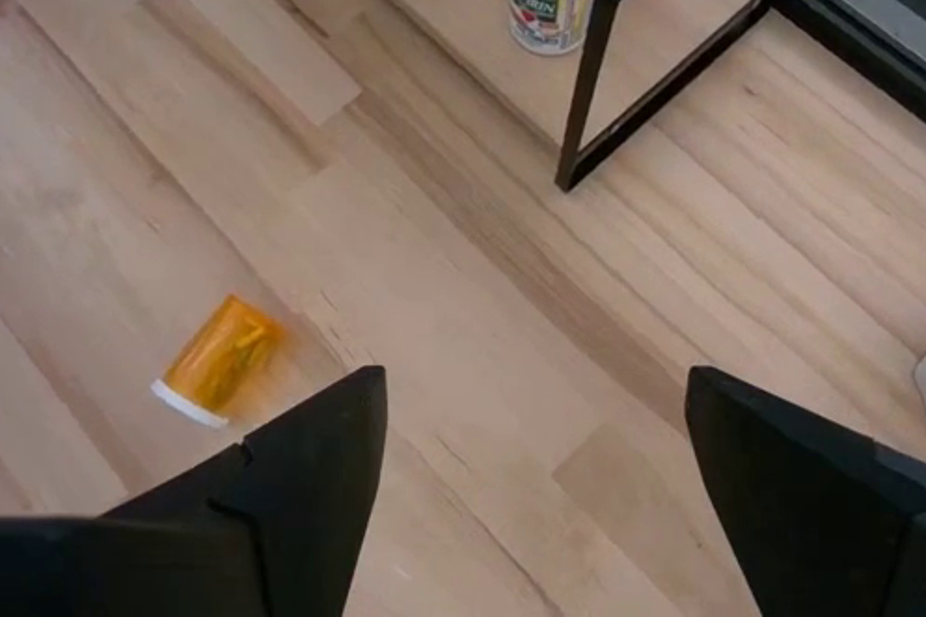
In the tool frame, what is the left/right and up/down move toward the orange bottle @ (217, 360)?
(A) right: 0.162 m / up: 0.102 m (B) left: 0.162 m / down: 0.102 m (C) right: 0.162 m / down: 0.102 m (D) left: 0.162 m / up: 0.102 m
B
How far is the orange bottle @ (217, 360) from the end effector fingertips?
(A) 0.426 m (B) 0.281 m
B
